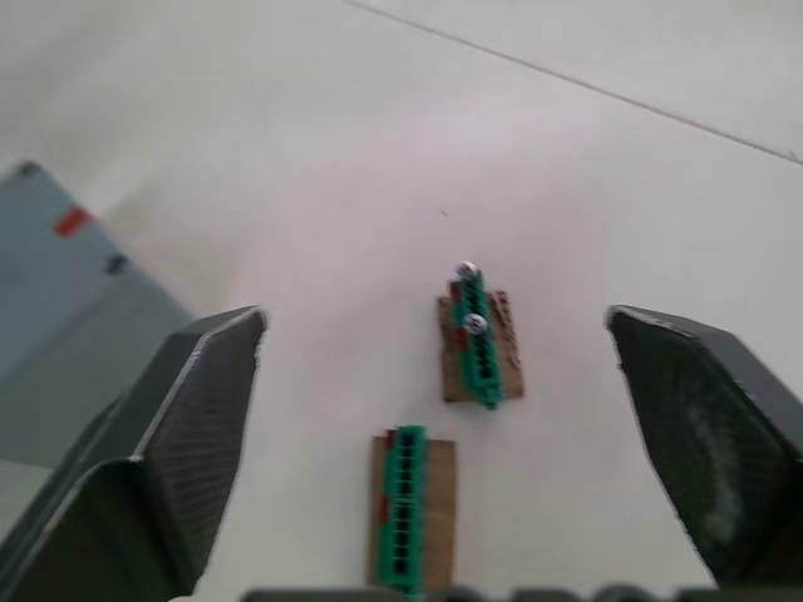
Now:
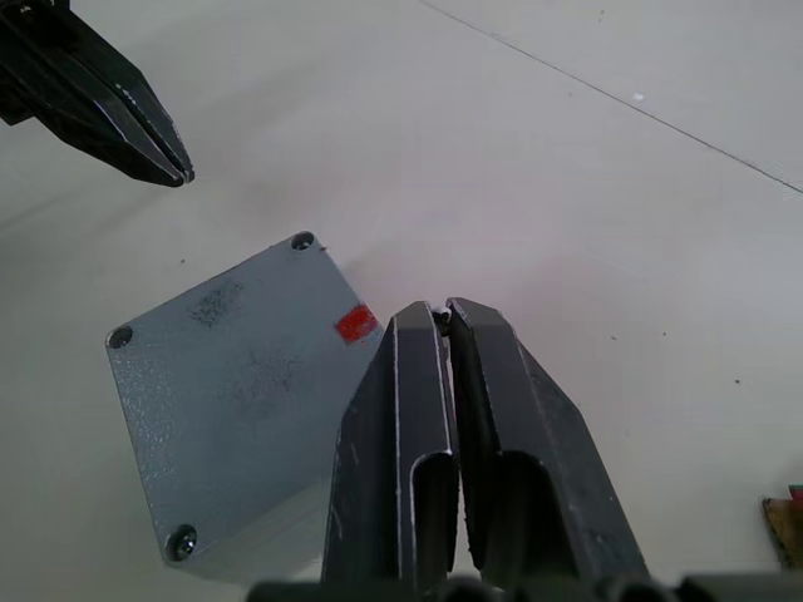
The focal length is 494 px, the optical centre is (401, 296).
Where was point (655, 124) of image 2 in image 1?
[393, 20]
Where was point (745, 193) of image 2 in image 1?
[466, 65]
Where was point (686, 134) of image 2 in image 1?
[420, 24]
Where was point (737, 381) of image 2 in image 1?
[459, 216]
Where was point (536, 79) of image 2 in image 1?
out of view
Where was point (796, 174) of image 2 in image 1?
[504, 41]
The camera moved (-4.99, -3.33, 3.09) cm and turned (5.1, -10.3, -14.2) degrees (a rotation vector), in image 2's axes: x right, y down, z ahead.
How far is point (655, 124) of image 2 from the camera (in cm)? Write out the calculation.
Match in image 1: (393, 20)
Lens distortion: small
With the camera's turn undone = (393, 20) rotated by (-5.1, 10.3, 14.2) degrees = (542, 86)
Shift in x = 542 - 655 = -113 px
Pixels from centre = 542 - 401 = 141 px
Depth = (focal length * move right - pixels from centre * move ahead) / shift = (494 * (-4.99) - 141 * 3.09) / (-113) = (-2465.06 - 435.69) / (-113) = -2900.75 / (-113) = 25.7 cm
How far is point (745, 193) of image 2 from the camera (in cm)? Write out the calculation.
Match in image 1: (466, 65)
Lens distortion: small
With the camera's turn undone = (466, 65) rotated by (-5.1, 10.3, 14.2) degrees = (606, 140)
Shift in x = 606 - 745 = -139 px
Pixels from centre = 606 - 401 = 205 px
Depth = (focal length * move right - pixels from centre * move ahead) / shift = (494 * (-4.99) - 205 * 3.09) / (-139) = (-2465.06 - 633.45) / (-139) = -3098.51 / (-139) = 22.3 cm
